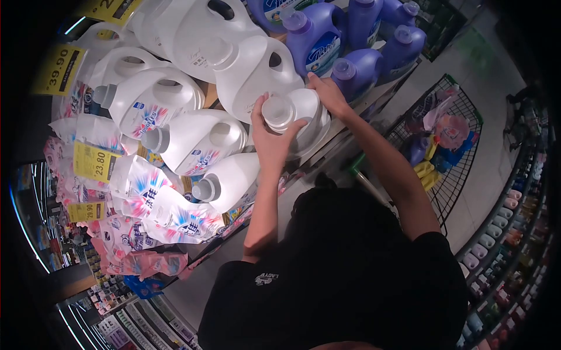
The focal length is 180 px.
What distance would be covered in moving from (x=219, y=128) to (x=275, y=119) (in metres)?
0.249

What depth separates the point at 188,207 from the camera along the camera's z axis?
493 mm

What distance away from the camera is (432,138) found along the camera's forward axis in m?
0.672

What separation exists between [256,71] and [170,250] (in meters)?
0.979

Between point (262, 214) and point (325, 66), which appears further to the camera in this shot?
point (325, 66)

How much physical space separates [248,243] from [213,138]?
1.021ft

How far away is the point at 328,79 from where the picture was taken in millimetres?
362

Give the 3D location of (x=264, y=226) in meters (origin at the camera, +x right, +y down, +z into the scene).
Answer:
(-0.051, 0.097, 0.410)

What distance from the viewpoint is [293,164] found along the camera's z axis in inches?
25.98

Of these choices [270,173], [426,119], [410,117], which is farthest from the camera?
[410,117]

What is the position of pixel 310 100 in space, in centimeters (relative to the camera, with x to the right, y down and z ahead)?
(5.2, -18.4, 35.5)

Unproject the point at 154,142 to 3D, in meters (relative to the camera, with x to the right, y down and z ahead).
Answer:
(-0.304, -0.101, 0.326)

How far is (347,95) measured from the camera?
435 mm

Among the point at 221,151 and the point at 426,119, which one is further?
the point at 426,119

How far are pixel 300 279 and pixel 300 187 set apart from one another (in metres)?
0.920

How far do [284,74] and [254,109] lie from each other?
0.166 metres

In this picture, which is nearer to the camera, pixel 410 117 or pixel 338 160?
pixel 410 117

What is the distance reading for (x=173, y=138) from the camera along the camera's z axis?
362mm

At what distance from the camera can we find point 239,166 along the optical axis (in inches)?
18.05

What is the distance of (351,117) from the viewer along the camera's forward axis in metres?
0.354

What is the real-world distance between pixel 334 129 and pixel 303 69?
0.846 feet

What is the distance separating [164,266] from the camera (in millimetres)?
763

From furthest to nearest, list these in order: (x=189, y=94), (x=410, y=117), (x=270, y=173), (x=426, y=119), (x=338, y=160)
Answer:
(x=338, y=160) > (x=410, y=117) > (x=426, y=119) > (x=189, y=94) > (x=270, y=173)
